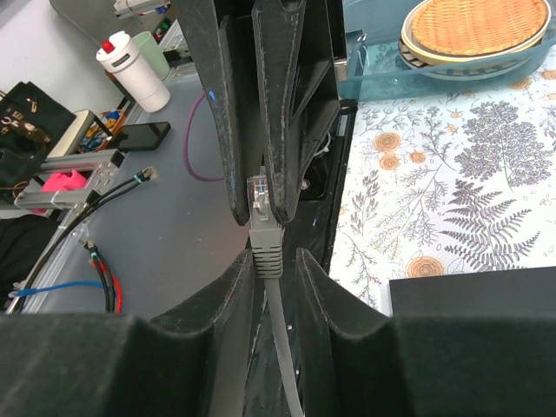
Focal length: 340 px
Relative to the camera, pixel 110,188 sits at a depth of 723 millimeters.
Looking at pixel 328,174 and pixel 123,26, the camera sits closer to pixel 328,174.
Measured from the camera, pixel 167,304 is 502 millimeters away.
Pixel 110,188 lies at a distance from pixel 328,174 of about 478 millimeters.
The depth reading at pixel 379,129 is 539 millimeters.
